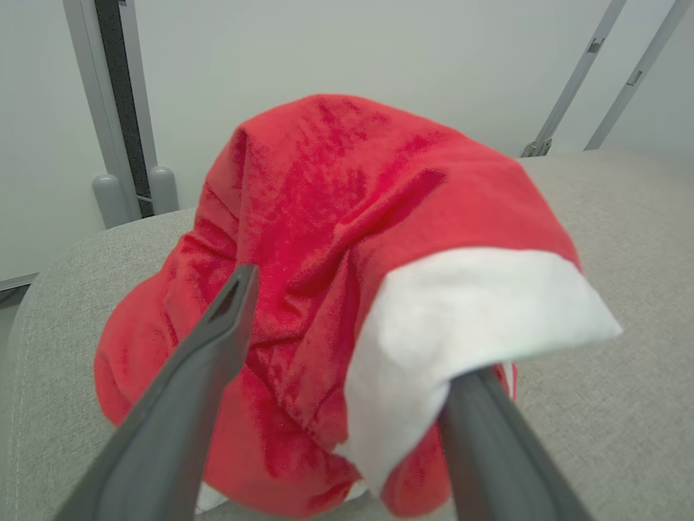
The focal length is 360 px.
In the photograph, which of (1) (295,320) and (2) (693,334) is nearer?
(1) (295,320)

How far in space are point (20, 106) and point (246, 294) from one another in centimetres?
53.7

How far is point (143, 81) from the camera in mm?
467

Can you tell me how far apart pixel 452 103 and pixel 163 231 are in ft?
2.338

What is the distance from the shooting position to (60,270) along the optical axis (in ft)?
0.873

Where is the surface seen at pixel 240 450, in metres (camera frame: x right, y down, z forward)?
(-0.038, 0.067, 0.122)

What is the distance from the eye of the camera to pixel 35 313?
9.34 inches

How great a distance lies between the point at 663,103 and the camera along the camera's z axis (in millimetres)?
821

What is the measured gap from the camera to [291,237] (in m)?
0.116

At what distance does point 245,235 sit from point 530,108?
1.066 metres

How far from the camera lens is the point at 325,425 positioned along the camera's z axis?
0.370 ft

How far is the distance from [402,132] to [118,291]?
0.226 metres

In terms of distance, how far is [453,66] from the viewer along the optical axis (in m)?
0.723

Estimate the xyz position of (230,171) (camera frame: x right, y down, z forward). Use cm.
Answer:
(-4.2, -3.2, 12.5)

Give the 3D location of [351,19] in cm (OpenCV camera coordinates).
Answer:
(0.7, -38.4, 55.7)

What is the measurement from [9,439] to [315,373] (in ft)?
0.670

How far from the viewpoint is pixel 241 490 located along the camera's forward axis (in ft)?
0.411

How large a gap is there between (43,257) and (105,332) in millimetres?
559

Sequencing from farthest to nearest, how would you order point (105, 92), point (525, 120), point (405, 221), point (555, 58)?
point (525, 120) → point (555, 58) → point (105, 92) → point (405, 221)

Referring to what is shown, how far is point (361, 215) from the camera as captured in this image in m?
0.110

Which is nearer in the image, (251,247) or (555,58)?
(251,247)

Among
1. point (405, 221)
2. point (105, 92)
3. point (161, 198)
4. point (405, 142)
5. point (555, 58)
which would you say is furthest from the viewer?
point (555, 58)

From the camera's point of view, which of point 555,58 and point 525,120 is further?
point 525,120
